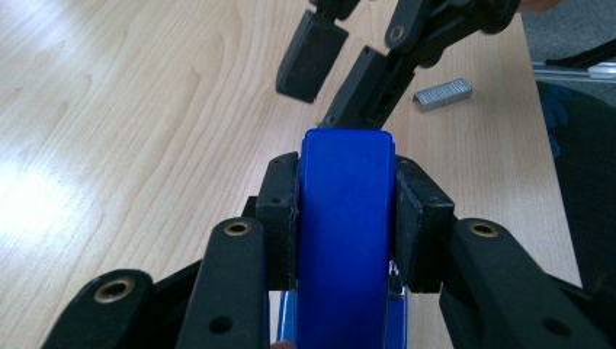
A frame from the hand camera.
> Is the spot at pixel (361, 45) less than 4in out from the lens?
no
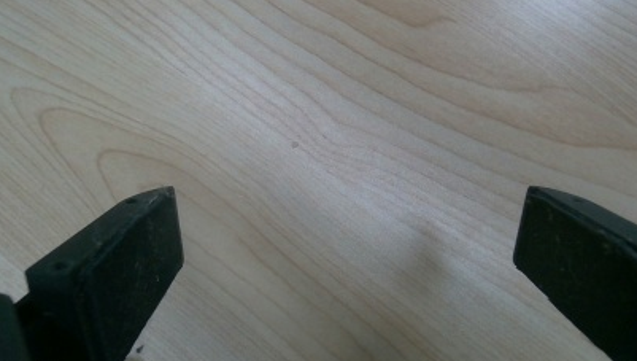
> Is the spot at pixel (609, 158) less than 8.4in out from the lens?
yes
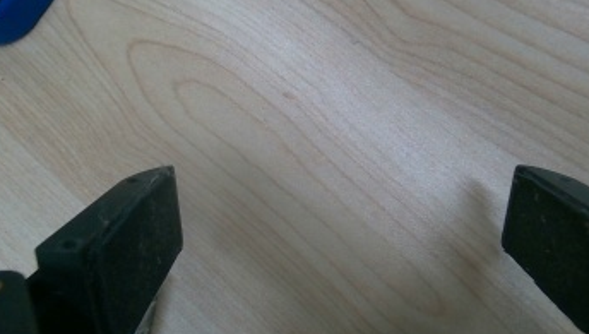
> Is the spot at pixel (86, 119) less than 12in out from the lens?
yes
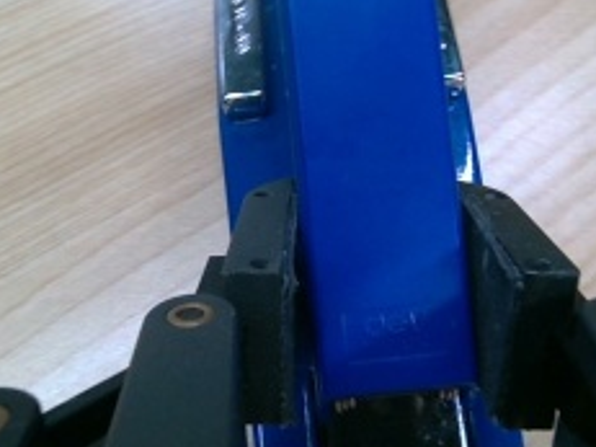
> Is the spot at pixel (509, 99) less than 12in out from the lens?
yes
